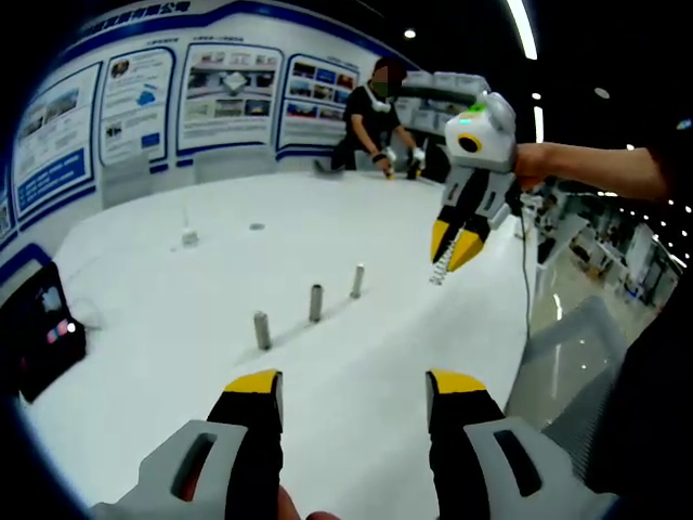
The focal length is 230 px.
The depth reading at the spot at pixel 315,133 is 2.23 metres.
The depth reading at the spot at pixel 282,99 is 1.74 metres.
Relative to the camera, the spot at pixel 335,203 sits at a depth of 0.75 metres.
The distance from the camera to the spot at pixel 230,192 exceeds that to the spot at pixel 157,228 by 0.29 metres.
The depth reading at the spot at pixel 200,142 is 1.47 metres.
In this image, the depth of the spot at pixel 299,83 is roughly 1.75 metres.
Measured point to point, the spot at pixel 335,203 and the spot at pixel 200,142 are 1.67 metres apart.
